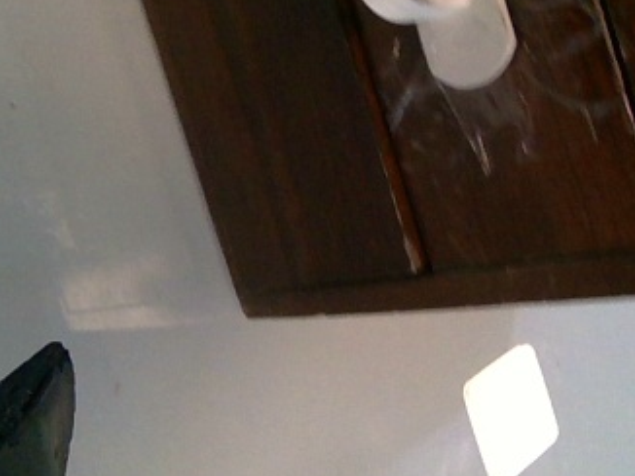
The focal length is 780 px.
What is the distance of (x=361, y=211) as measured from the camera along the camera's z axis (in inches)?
10.03

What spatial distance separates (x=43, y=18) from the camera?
0.976 feet

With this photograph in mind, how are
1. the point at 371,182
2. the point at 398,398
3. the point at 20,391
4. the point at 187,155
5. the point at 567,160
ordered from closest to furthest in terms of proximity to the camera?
the point at 20,391, the point at 567,160, the point at 371,182, the point at 187,155, the point at 398,398

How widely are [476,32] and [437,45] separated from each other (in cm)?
1.3

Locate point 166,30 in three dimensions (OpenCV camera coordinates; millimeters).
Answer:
(-61, -84, 311)

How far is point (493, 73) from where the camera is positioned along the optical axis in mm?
203

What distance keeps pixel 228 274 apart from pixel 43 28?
0.410ft

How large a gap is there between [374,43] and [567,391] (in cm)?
33.9

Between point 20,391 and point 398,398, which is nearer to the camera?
point 20,391

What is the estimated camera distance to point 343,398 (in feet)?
1.24

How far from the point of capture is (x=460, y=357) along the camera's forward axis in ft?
1.43

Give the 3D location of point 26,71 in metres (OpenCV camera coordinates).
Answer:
(-0.110, -0.063, 0.291)

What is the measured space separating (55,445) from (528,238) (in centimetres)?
15.0

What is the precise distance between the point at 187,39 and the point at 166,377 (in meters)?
0.14

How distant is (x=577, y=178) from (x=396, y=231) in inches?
2.54

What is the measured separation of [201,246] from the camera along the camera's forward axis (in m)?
0.33

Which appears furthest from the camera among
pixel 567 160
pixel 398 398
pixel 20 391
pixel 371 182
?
pixel 398 398

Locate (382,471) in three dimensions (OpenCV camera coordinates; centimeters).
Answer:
(3.2, 11.5, 38.9)

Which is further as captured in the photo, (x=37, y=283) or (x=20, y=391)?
(x=37, y=283)

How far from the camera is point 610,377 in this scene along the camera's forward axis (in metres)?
0.53

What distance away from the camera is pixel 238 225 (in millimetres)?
315

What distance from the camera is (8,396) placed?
0.292ft

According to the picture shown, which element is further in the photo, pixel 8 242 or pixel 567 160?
pixel 8 242
